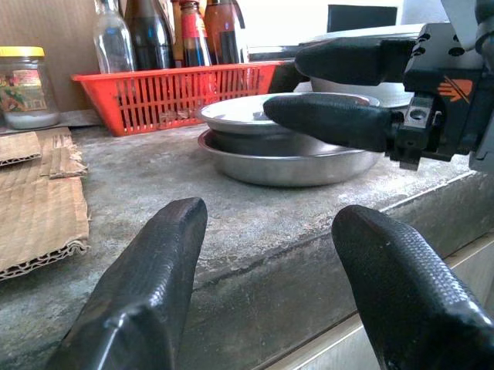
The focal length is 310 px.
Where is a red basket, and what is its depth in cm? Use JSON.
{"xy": [147, 100], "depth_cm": 42.5}
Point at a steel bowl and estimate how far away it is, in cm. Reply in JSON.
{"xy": [336, 163], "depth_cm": 21.0}
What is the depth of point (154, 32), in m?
0.448
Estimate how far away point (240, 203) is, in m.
0.213
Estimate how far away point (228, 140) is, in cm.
23.8
